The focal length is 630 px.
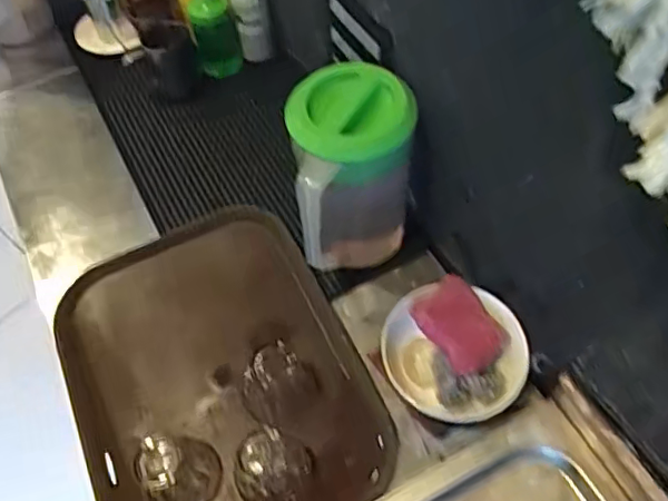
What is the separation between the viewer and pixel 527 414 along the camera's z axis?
0.666 m

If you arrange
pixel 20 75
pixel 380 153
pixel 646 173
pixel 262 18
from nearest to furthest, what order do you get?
pixel 646 173
pixel 380 153
pixel 262 18
pixel 20 75

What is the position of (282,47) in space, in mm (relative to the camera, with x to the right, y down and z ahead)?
(-83, -324, 1001)

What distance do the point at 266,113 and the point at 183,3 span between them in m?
0.223

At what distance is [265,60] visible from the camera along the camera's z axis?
1.016m

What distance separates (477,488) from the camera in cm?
61.9

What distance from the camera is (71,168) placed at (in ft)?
3.012

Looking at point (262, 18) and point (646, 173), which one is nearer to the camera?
point (646, 173)

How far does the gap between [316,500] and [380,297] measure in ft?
0.861

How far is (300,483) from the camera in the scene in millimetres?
655

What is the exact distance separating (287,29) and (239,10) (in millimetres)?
77

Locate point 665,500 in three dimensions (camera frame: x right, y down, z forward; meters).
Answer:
(0.281, 0.212, 0.531)

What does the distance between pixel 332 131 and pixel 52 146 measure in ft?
1.796

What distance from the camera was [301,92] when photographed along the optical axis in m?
0.635

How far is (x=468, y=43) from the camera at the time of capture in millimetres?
910

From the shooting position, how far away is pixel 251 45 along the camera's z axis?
100.2cm

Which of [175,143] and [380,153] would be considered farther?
[175,143]

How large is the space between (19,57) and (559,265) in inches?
36.94

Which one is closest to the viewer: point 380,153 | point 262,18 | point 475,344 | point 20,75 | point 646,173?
point 646,173

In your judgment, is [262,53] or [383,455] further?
[262,53]

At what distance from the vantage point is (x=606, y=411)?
0.571m

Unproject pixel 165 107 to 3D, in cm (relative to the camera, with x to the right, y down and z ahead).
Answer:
(-26.2, -22.2, 97.2)

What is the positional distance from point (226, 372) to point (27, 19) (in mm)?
789
